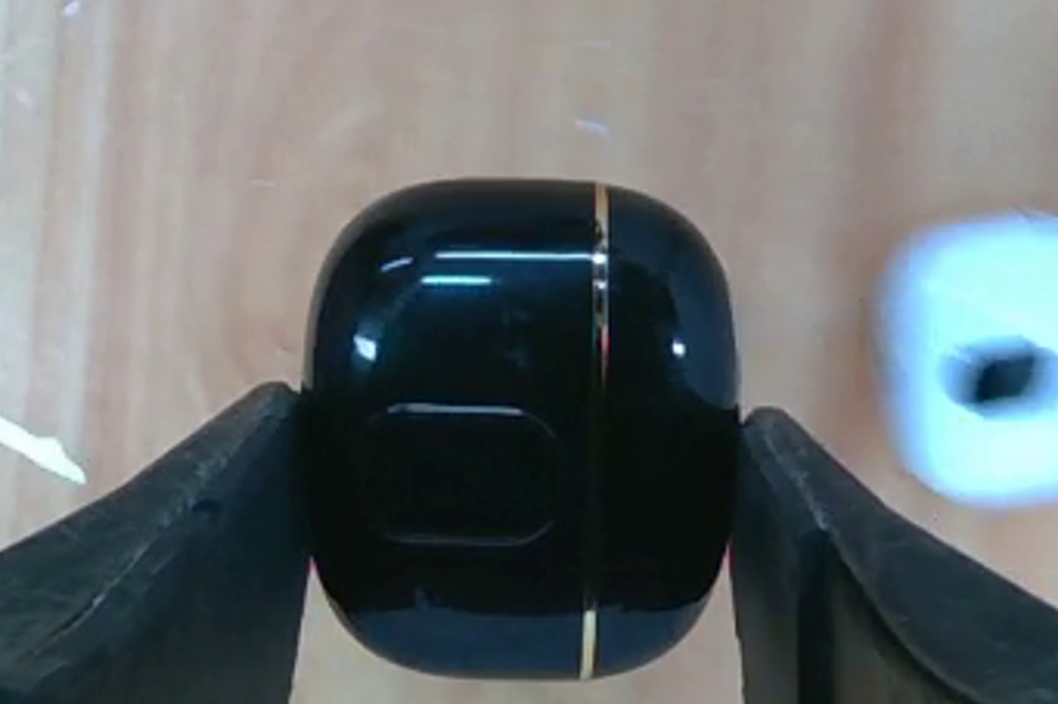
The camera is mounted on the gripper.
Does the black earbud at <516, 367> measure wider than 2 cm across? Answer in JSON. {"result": true}
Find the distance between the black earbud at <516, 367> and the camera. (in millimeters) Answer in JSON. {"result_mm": 125}
